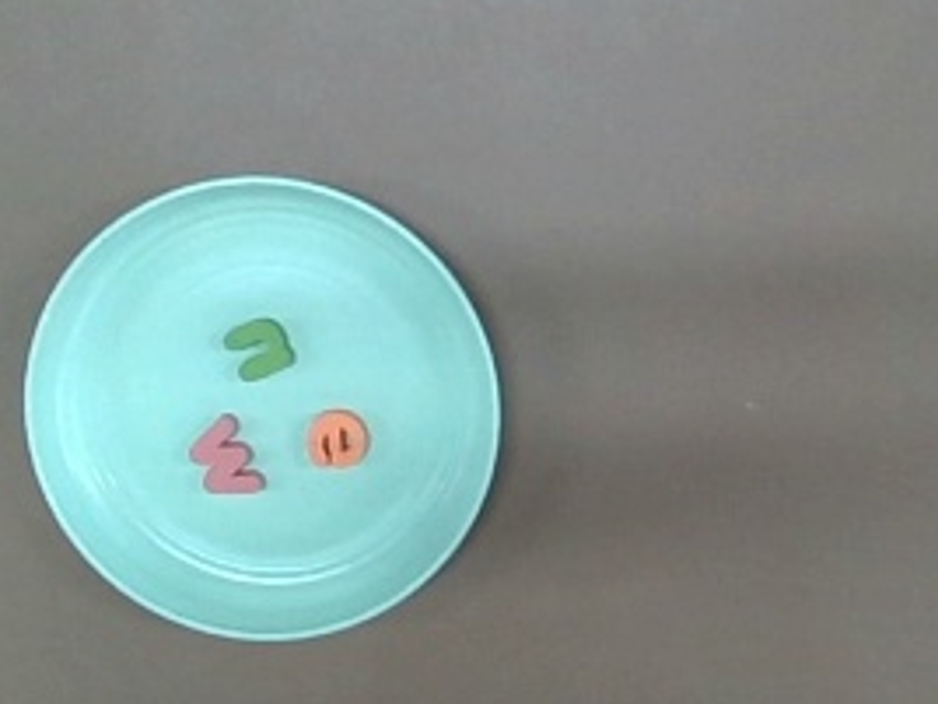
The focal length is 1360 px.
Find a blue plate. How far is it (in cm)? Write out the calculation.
Pixel: (264, 394)
Endpoints: (26, 409), (498, 409)
Size in pixels = 498 - 26 = 472 px
Actual size ≈ 19.8 cm
Distance from the camera = focal length × actual size / size in pixels = 1360 × 19.8 / 472 = 57.1 cm
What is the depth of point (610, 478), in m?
0.586
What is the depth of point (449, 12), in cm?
56.0
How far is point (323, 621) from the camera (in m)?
0.574
